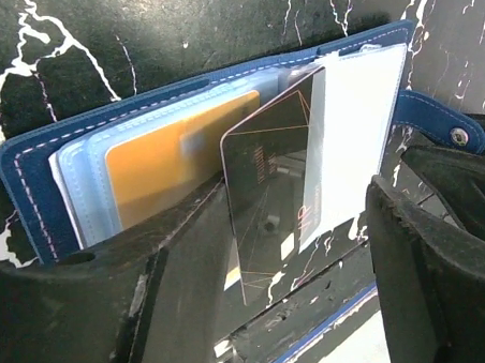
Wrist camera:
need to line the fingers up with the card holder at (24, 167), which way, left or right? Left
